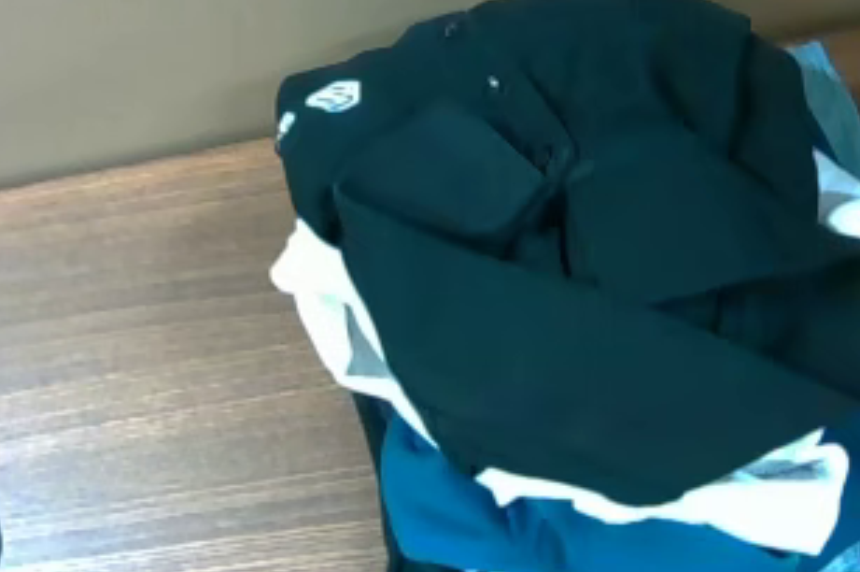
Tell me how wide the black garment @ <550, 161> is. Give it in meters.
0.181

For this image, determine the depth of the white garment @ <768, 503>. Give it in meters.
0.298

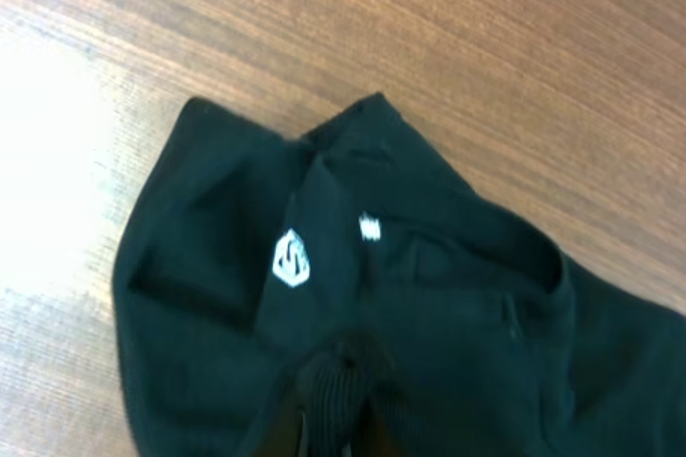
Tell me how wide the small white logo @ <291, 264> is. Give it in meters.
0.020

For this image, determine the depth of the black garment. Give it in meters.
0.236

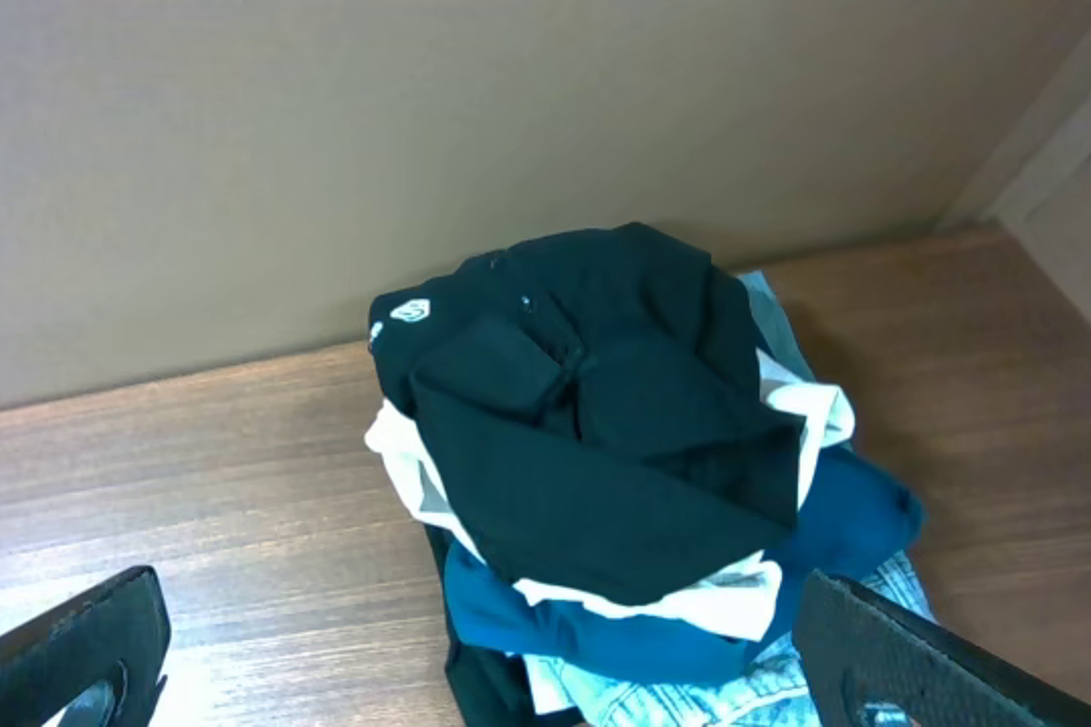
For this image, determine the depth of the black garment @ <570, 374>. Give it in meters.
0.334

